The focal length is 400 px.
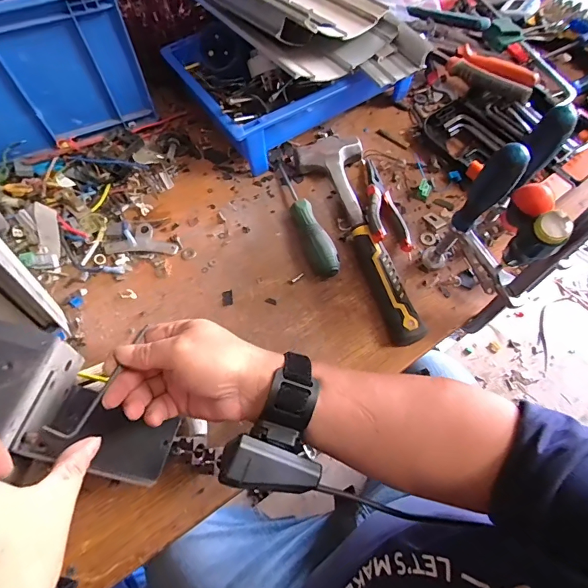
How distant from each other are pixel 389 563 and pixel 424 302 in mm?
259

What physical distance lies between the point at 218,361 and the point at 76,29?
43.8 cm

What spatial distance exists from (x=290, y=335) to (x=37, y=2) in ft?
1.467

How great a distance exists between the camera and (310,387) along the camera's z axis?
30.1cm

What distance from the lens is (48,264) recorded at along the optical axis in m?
0.490

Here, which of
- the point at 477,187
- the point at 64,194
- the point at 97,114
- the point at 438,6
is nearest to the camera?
the point at 477,187

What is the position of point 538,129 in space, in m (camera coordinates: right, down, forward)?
(0.233, -0.157, 0.362)

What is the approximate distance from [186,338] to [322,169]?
1.057 ft

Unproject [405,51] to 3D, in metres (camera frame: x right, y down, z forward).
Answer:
(0.142, -0.310, 0.489)

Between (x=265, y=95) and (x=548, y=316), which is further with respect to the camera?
(x=548, y=316)

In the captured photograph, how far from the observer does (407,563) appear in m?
0.313

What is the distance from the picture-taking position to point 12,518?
21.9 cm

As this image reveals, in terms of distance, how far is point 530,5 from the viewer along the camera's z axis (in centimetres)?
66.7

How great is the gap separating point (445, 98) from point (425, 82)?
45mm

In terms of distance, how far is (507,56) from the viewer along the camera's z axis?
1.987ft

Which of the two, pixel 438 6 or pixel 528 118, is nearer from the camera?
pixel 528 118

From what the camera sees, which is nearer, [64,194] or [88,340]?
[88,340]

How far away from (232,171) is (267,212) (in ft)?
0.281

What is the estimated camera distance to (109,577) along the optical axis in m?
0.366

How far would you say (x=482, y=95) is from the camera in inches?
22.67

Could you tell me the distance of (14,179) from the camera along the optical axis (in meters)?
0.534

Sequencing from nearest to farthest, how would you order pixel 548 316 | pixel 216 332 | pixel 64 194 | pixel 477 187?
1. pixel 216 332
2. pixel 477 187
3. pixel 64 194
4. pixel 548 316

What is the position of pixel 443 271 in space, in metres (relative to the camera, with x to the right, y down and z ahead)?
(0.186, -0.029, 0.486)
